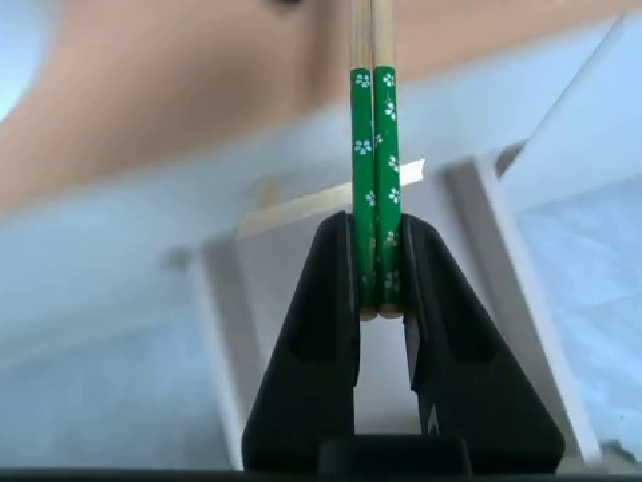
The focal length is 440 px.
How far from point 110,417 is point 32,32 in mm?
966

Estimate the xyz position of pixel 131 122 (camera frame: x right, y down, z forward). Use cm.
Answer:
(-9.8, -6.2, 23.2)

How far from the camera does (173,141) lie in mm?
226

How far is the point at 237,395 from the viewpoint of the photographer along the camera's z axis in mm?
504

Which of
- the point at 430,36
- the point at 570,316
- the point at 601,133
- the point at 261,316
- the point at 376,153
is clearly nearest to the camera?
the point at 376,153

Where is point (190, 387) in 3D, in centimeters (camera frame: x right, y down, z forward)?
(-28.8, 32.5, 98.5)

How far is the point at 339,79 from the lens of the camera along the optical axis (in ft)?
0.728

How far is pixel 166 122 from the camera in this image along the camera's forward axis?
0.752 feet

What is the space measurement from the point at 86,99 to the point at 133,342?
2.880 ft

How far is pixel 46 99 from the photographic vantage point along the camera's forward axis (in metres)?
0.243

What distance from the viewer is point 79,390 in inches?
40.25

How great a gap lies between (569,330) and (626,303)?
0.439ft

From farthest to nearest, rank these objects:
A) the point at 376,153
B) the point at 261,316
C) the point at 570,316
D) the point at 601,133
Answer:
1. the point at 570,316
2. the point at 261,316
3. the point at 601,133
4. the point at 376,153

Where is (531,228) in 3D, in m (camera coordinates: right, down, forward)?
(0.452, -0.027, 0.918)

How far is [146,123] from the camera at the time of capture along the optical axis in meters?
0.231

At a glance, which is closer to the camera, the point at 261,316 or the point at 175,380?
the point at 261,316

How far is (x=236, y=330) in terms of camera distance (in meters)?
0.549

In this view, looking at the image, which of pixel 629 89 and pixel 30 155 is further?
pixel 629 89

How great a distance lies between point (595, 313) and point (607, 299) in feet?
0.134

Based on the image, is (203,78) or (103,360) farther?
(103,360)

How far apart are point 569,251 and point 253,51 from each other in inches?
35.31

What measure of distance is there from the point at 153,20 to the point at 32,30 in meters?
0.069

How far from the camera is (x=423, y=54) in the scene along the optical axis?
21.4 cm
